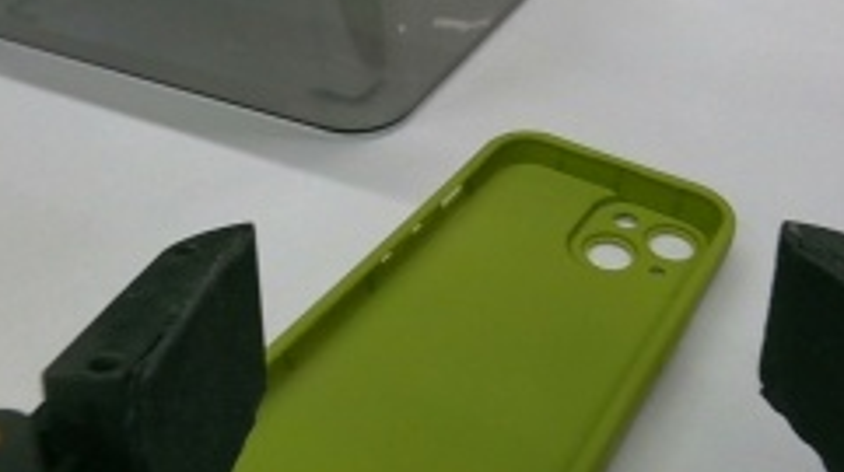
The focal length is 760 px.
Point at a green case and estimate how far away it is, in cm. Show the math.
Pixel: (460, 375)
Opposite edges: (317, 309), (600, 469)
Apparent size = √((600 - 317)² + (469 - 309)²) = 325 px
Physical size ≈ 7.5 cm
Depth = focal length · physical size / apparent size = 760 · 7.5 / 325 = 17.5 cm
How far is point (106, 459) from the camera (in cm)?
6.5
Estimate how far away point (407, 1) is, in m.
0.239
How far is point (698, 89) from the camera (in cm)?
27.8
